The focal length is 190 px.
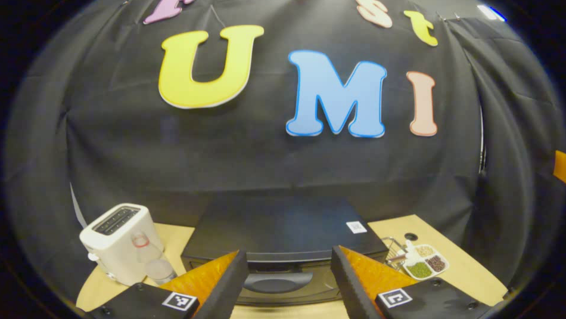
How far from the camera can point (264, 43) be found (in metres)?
0.492

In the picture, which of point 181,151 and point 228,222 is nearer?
point 228,222

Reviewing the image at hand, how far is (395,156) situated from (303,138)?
38.0 centimetres

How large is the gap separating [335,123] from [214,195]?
0.476m

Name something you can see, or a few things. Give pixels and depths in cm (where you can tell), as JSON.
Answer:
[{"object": "toaster", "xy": [122, 241]}, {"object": "shut oven", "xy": [284, 235], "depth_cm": 31.2}]

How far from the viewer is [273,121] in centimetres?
56.1

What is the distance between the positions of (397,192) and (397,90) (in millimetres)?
468

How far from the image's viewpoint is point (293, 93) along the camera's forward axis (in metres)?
0.549

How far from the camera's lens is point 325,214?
1.273 feet

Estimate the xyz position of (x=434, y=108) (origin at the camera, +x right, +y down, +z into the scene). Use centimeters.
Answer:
(66.7, -26.5, 62.1)

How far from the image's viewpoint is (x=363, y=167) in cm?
63.5

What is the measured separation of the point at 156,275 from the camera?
0.227m

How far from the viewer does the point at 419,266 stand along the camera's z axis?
13.66 inches

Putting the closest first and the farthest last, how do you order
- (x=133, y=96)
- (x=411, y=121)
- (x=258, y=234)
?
(x=258, y=234), (x=133, y=96), (x=411, y=121)

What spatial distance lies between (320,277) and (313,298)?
0.099 metres

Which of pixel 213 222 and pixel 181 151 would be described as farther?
pixel 181 151

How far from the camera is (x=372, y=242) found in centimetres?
27.6

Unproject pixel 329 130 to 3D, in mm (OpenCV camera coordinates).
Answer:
(150, -107, 593)
